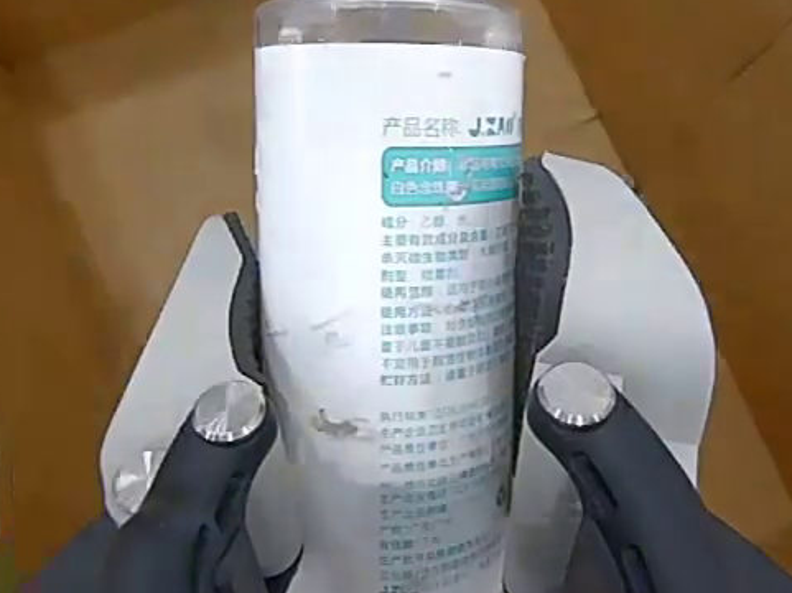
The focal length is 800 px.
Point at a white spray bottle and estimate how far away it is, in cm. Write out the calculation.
Pixel: (387, 79)
Opposite edges: (257, 165), (519, 165)
Size in the image = 519 - 257 = 262 px
Physical size ≈ 3.6 cm
Distance from the camera = focal length * physical size / size in the image = 800 * 3.6 / 262 = 11.0 cm
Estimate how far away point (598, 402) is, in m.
0.088
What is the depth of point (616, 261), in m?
0.105
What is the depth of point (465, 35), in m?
0.103
